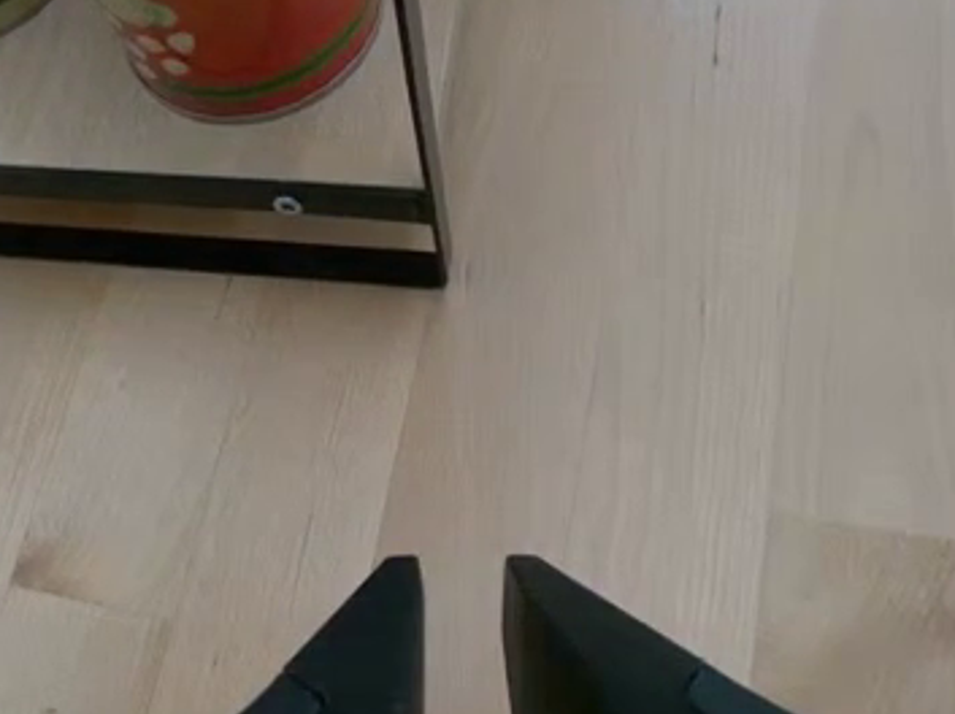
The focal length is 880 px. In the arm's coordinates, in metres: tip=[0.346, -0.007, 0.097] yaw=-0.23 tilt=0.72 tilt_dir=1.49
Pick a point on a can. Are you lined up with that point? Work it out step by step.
Can: pixel (244, 41)
Where the gripper would land if it went straight down: (488, 690)
Offset right in the picture ~ -0.047 m
Offset up in the picture ~ 0.131 m
Picture right, in the arm's axes = (cos(yaw), sin(yaw)) = (cos(-0.23), sin(-0.23)) = (0.974, -0.228)
Picture up, in the arm's axes = (-sin(yaw), cos(yaw)) = (0.228, 0.974)
Move = offset right * picture right + offset up * picture up = -0.047 * (0.974, -0.228) + 0.131 * (0.228, 0.974) = (-0.016, 0.138) m
New position = tip + move = (0.346, -0.007) + (-0.016, 0.138) = (0.330, 0.131) m
Distance to move = sqrt((-0.016)**2 + 0.138**2) = 0.139 m
Lined up (within 0.02 m)? 0.139 >= 0.02, so no
